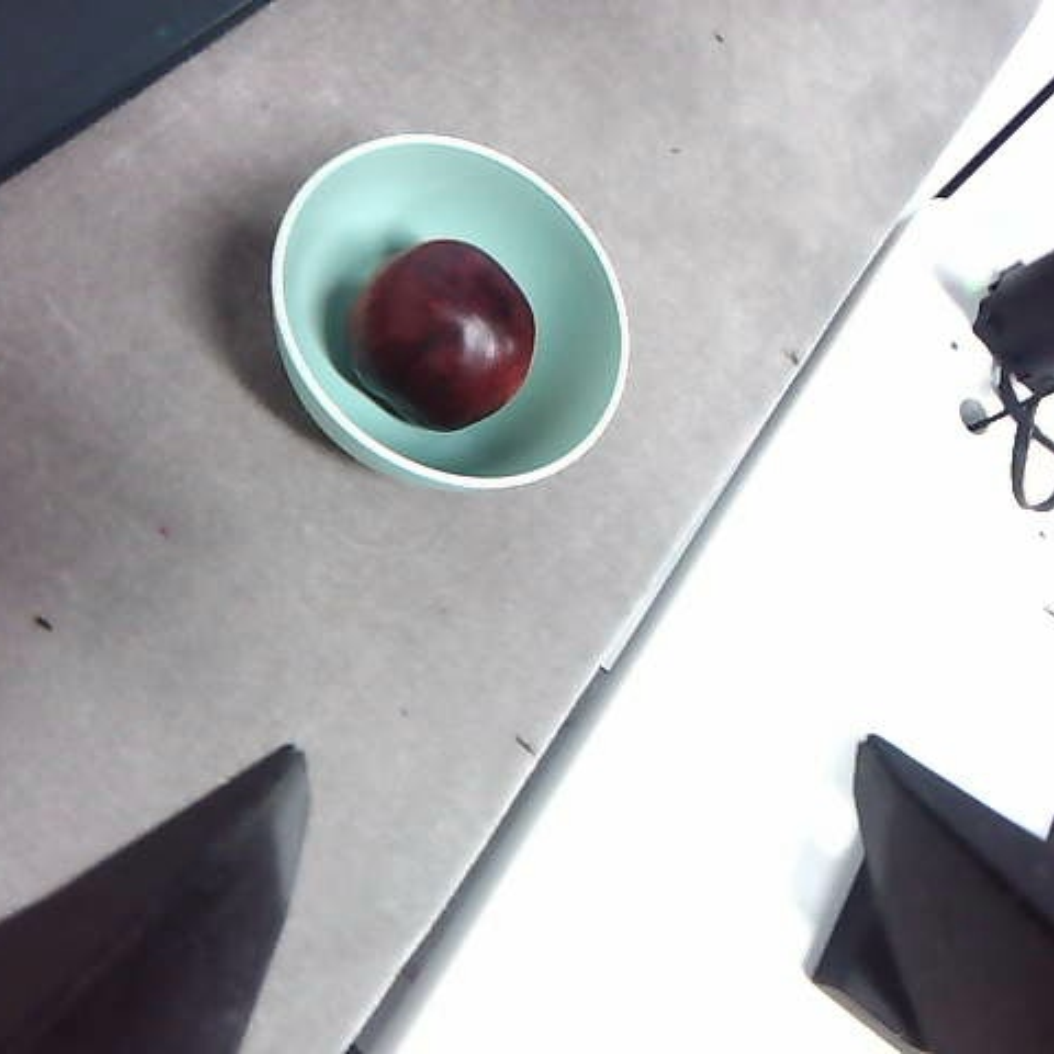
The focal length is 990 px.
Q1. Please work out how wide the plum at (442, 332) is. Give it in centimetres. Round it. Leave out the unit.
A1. 6

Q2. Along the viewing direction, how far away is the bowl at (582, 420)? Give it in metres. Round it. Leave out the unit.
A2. 0.34

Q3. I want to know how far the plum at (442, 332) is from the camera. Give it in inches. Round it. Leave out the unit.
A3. 12

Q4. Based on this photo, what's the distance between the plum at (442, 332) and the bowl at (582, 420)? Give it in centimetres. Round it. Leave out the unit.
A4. 6

